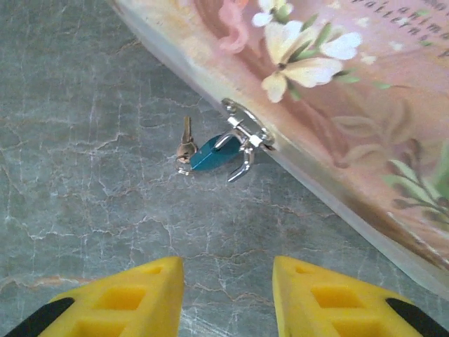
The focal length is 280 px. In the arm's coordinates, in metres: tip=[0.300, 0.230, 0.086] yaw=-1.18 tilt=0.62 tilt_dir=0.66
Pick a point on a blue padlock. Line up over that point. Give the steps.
Blue padlock: pixel (211, 156)
Where the gripper would land: (250, 242)
Gap right in the image ~ -0.017 m
Gap up in the image ~ 0.046 m
Image right, in the arm's axes = (cos(yaw), sin(yaw)) = (cos(-1.18), sin(-1.18)) = (0.381, -0.925)
Image up, in the arm's axes = (-sin(yaw), cos(yaw)) = (0.925, 0.381)
Move = gap right * image right + gap up * image up = -0.017 * (0.381, -0.925) + 0.046 * (0.925, 0.381) = (0.036, 0.033) m
Target = tip + move = (0.300, 0.230) + (0.036, 0.033) = (0.336, 0.263) m
Length of the move = sqrt(0.036**2 + 0.033**2) = 0.049 m
Lined up already (within 0.02 m)? 0.049 >= 0.02, so no
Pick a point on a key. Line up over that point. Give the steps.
Key: pixel (186, 142)
Where the gripper would land: (250, 242)
Gap right in the image ~ -0.041 m
Gap up in the image ~ 0.061 m
Image right, in the arm's axes = (cos(yaw), sin(yaw)) = (cos(-1.18), sin(-1.18)) = (0.381, -0.925)
Image up, in the arm's axes = (-sin(yaw), cos(yaw)) = (0.925, 0.381)
Move = gap right * image right + gap up * image up = -0.041 * (0.381, -0.925) + 0.061 * (0.925, 0.381) = (0.041, 0.061) m
Target = tip + move = (0.300, 0.230) + (0.041, 0.061) = (0.341, 0.291) m
Length of the move = sqrt(0.041**2 + 0.061**2) = 0.073 m
Lined up already (within 0.02 m)? 0.073 >= 0.02, so no
